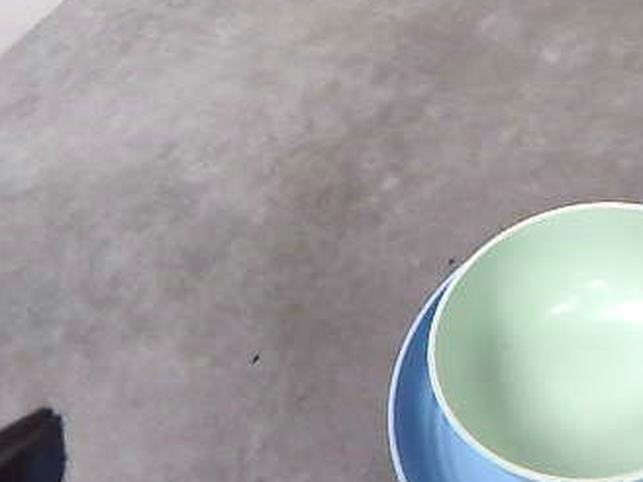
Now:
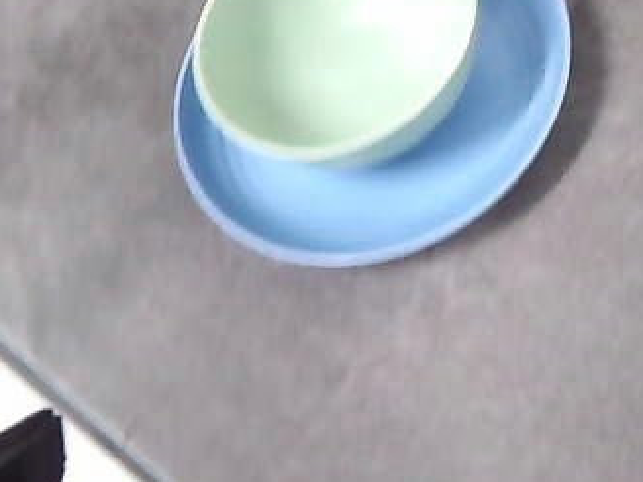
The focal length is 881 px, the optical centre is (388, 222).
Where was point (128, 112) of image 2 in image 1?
[167, 342]
